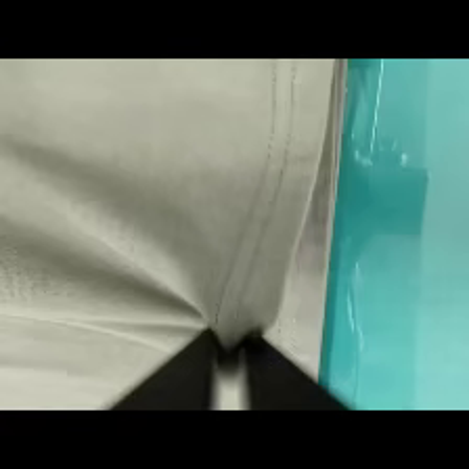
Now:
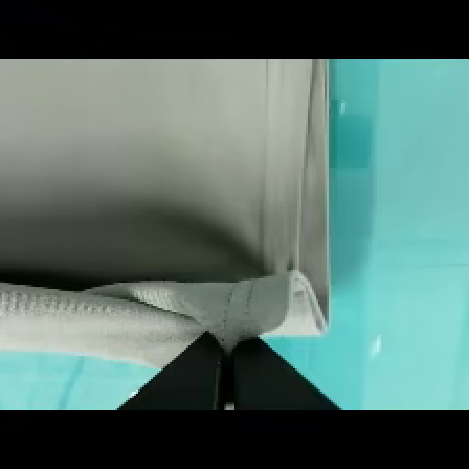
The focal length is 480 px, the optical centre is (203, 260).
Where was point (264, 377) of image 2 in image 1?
on the gripper
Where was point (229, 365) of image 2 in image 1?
on the gripper
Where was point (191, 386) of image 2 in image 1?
on the gripper
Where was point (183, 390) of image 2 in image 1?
on the gripper
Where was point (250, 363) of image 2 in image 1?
on the gripper
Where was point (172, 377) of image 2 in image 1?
on the gripper
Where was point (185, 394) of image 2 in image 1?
on the gripper
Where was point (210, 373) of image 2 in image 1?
on the gripper
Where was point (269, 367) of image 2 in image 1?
on the gripper
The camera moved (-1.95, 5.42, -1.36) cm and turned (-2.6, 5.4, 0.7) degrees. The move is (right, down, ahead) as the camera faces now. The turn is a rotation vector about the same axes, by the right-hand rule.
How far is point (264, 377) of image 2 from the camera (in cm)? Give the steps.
Match in image 1: it moves with the camera, so can't triangulate
Depth by eye ≈ 12.3 cm
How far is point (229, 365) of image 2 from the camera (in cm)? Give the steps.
Match in image 1: it moves with the camera, so can't triangulate
Depth by eye ≈ 14.0 cm
